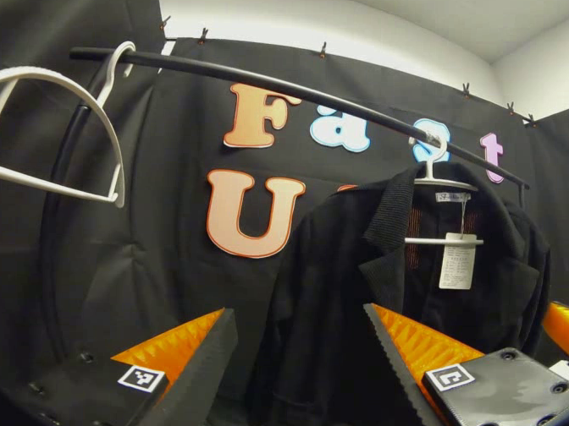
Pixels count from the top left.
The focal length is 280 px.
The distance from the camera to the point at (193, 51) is 39.2 inches.
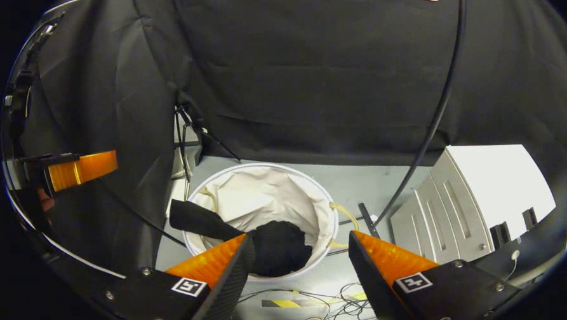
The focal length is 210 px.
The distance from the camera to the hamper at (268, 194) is 27.3 inches.
